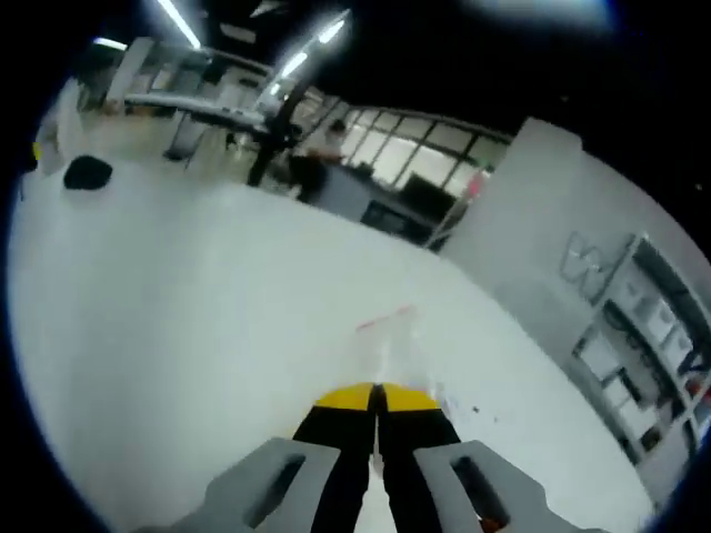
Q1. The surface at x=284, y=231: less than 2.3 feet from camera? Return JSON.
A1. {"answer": true}

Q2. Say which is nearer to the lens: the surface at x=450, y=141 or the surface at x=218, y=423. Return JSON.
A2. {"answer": "surface at x=218, y=423"}

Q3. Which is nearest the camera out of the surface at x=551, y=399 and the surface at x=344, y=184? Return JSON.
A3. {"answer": "surface at x=551, y=399"}

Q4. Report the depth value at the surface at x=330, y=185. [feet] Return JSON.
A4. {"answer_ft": 7.3}

